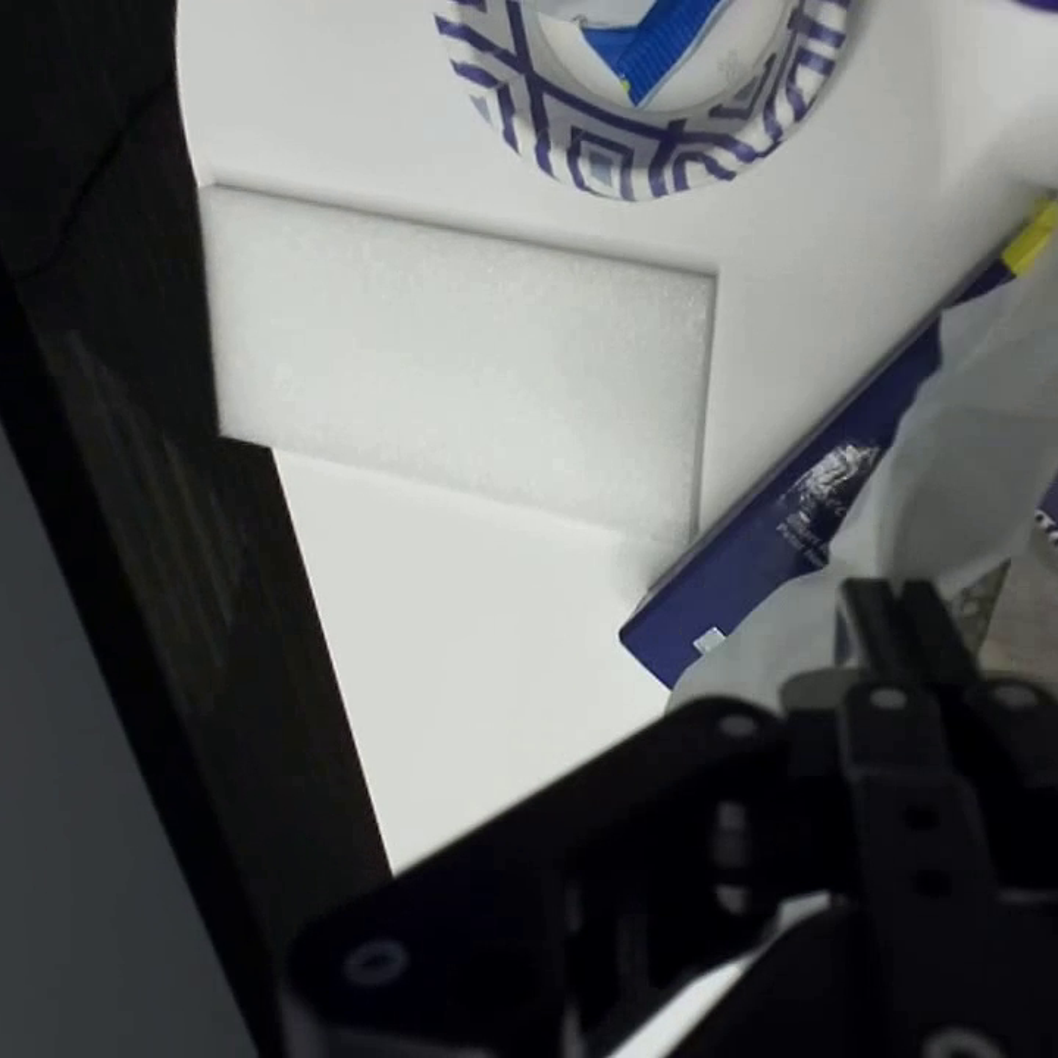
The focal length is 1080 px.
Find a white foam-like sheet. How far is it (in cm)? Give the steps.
Pixel: (469, 362)
Edges: (424, 482), (470, 232)
Apparent size = sqrt((470 - 424)^2 + (482 - 232)^2) = 254 px
Real size ≈ 11.5 cm
Distance = focal length * real size / apparent size = 1080 * 11.5 / 254 = 48.9 cm
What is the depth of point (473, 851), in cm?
9.8
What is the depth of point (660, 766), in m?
0.112
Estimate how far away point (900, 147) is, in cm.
38.3
